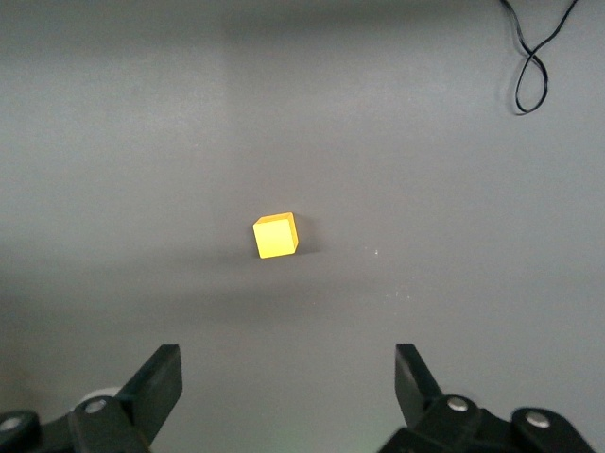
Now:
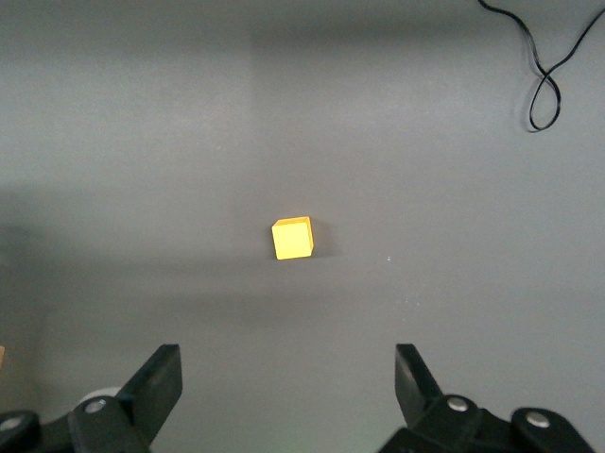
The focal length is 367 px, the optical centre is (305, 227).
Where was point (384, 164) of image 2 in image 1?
[367, 155]
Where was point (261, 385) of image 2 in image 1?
[253, 385]
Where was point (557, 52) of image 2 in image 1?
[542, 29]
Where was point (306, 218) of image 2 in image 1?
[289, 214]
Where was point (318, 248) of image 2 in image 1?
[302, 245]
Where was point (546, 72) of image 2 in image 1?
[532, 51]
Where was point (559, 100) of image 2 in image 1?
[546, 80]
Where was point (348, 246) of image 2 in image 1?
[334, 241]
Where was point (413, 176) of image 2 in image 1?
[397, 166]
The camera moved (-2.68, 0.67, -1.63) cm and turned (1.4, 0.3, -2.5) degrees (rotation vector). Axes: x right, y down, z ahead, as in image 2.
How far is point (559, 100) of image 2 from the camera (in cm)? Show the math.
Match in image 1: (546, 80)
Lens distortion: small
Corrected for the turn = (546, 80) rotated by (-1.4, -0.3, 2.5) degrees = (547, 101)
Parallax in x = 547 - 559 = -12 px
Pixels from centre = 547 - 305 = 242 px
Depth = (focal length * move right - pixels from centre * move ahead) / parallax = (367 * (-2.68) - 242 * (-1.63)) / (-12) = (-983.56 - (-394.46)) / (-12) = -589.1 / (-12) = 49.1 cm
